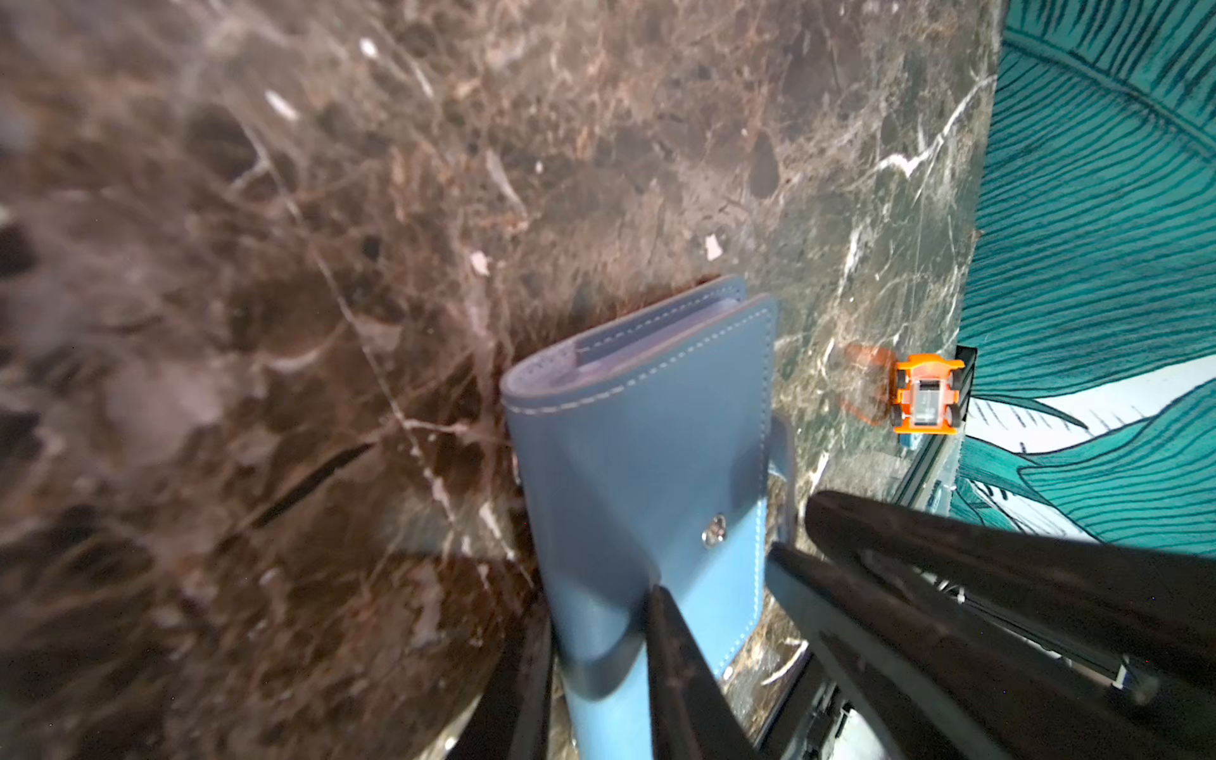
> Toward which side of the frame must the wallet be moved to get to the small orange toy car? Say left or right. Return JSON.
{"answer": "right"}
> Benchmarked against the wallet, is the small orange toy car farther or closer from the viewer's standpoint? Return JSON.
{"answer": "farther"}
